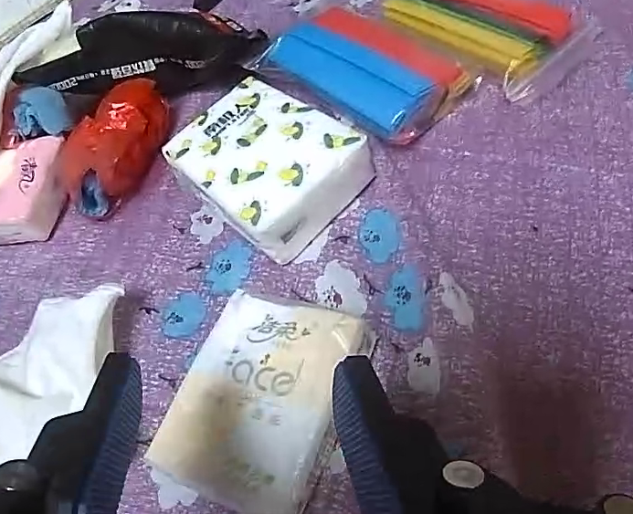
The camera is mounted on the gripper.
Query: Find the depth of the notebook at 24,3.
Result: 442 mm
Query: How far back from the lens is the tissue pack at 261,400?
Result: 154 mm
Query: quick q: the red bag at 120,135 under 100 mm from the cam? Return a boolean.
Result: false
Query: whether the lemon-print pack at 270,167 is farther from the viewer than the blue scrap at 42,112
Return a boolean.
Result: false
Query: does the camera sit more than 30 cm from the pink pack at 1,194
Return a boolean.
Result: false
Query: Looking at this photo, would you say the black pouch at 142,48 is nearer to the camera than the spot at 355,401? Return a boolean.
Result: false
